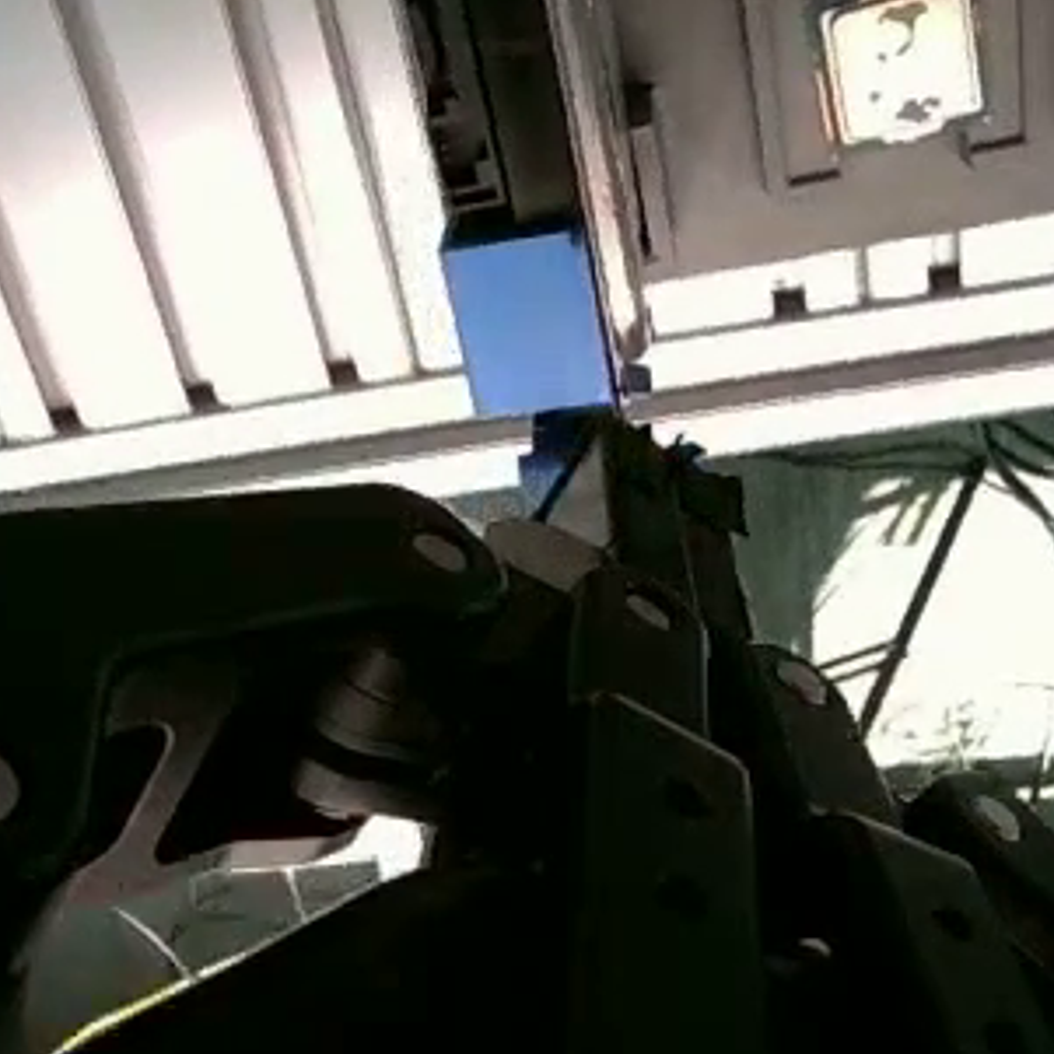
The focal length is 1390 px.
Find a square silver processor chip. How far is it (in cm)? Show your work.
Position in the image: (898, 33)
Edge pixels: (823, 68), (976, 49)
Size in the image = sqrt((976 - 823)^2 + (68 - 49)^2) = 154 px
Physical size ≈ 3.4 cm
Depth = focal length * physical size / size in the image = 1390 * 3.4 / 154 = 30.7 cm
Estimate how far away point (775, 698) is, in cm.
12.4
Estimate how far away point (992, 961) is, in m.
0.092
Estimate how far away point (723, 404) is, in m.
0.374
